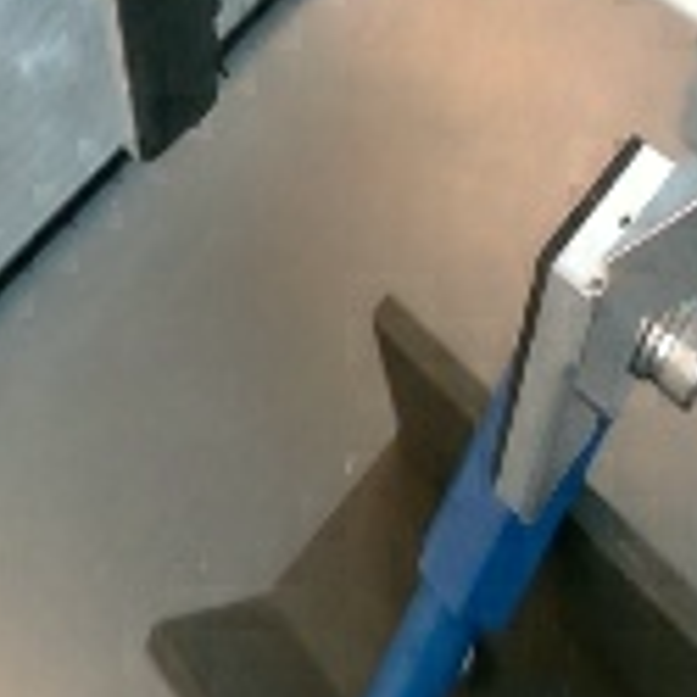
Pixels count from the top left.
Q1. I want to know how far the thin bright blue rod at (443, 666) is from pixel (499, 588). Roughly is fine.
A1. around 2 centimetres

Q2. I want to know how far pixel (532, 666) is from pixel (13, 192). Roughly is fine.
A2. around 22 centimetres

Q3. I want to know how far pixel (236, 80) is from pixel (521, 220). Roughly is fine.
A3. around 12 centimetres

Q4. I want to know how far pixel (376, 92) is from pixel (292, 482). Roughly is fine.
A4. around 12 centimetres

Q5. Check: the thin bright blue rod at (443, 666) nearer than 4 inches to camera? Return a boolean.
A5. false

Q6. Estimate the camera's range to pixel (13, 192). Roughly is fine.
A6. around 31 centimetres

